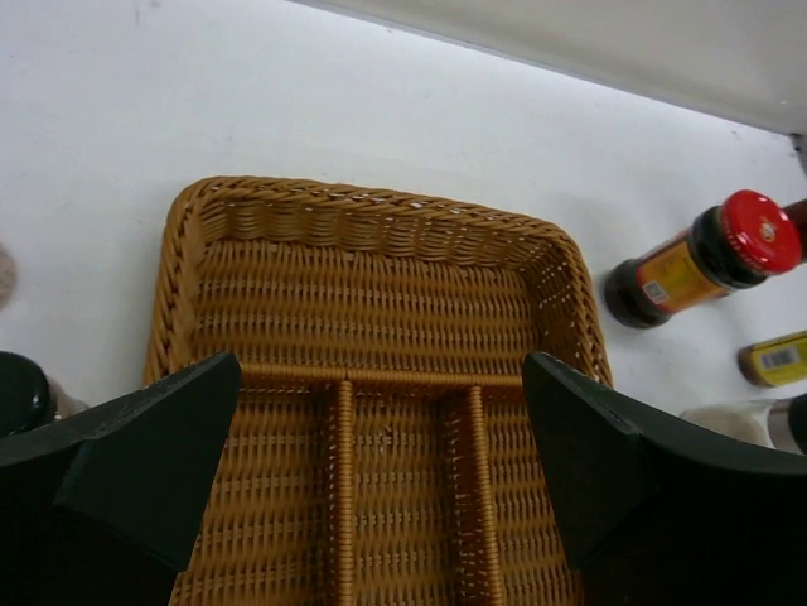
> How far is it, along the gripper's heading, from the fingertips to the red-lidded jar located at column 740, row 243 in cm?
16.4 centimetres
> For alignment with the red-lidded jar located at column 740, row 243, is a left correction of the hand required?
no
